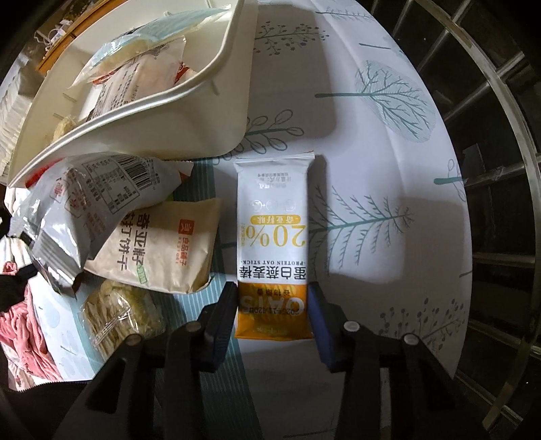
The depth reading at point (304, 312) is 0.108 meters.
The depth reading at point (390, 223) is 0.124 meters.
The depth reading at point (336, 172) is 0.128 meters.
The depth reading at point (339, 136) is 0.128 meters.
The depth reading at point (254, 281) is 0.112 meters.
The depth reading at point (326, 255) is 0.127 meters.
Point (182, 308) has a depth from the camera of 0.132 meters.
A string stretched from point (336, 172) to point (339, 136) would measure 0.028 meters.
